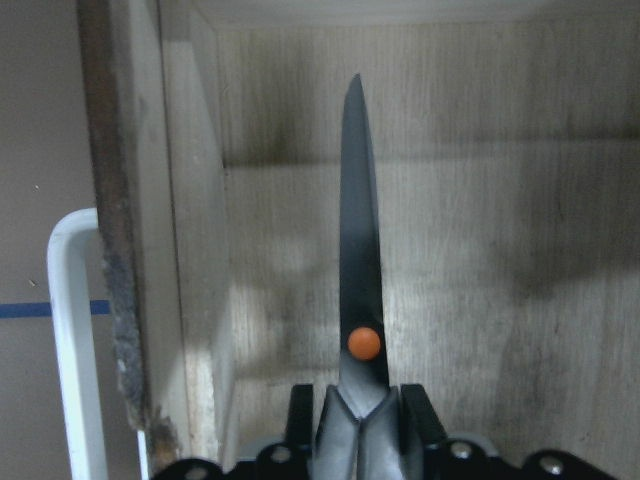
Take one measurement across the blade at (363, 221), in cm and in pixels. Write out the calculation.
Physical size ≈ 10.5 cm
Edge pixels: (363, 92), (363, 417)
Apparent size = 417 - 92 = 325 px
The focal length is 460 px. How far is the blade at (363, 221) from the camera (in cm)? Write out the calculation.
Depth = focal length · physical size / apparent size = 460 · 10.5 / 325 = 14.9 cm
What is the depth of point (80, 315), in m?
0.168
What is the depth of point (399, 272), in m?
0.195
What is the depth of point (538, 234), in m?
0.193
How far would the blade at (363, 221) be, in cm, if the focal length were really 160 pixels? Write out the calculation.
Depth = focal length · physical size / apparent size = 160 · 10.5 / 325 = 5.2 cm
